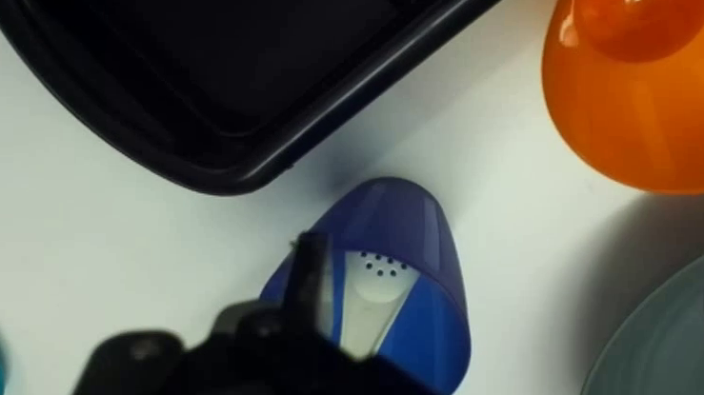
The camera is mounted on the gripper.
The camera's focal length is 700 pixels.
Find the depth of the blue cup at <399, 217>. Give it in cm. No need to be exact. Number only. 28
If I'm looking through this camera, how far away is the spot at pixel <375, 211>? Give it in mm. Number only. 278
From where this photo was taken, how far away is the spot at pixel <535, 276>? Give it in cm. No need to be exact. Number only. 33
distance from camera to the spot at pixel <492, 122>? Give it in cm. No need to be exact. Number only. 30
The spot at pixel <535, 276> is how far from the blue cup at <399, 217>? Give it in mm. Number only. 94
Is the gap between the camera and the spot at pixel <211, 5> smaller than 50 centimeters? Yes.
